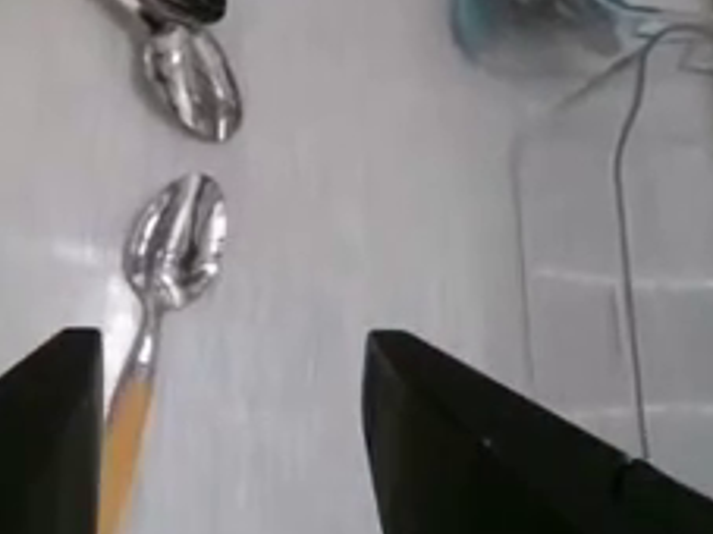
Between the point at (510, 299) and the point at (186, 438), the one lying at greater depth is the point at (510, 299).
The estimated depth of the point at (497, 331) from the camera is 21.5 inches.
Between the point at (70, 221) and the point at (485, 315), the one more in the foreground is the point at (70, 221).
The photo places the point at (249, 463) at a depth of 18.6 inches.
